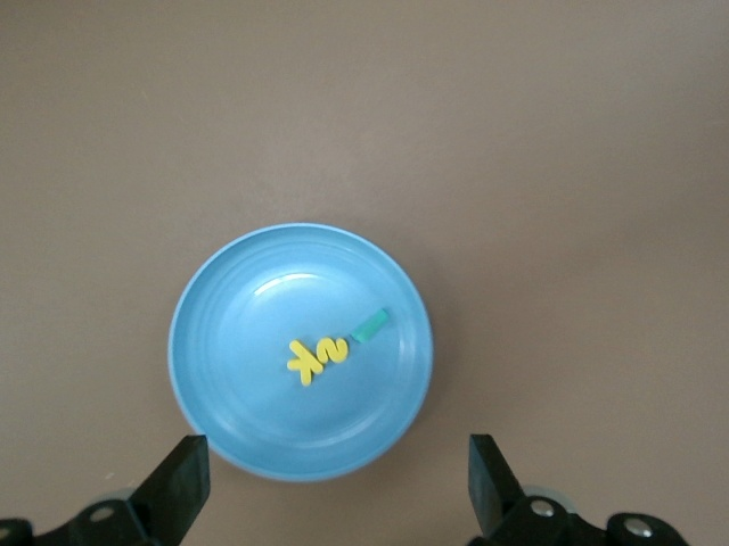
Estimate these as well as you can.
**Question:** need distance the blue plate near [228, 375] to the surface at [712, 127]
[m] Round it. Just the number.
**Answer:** 0.45

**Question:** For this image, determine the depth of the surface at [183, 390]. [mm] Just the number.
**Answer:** 330

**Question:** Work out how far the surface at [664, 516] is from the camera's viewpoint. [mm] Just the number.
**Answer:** 385

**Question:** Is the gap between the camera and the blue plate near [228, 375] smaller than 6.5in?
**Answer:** no

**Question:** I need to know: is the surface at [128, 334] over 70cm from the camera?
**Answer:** no

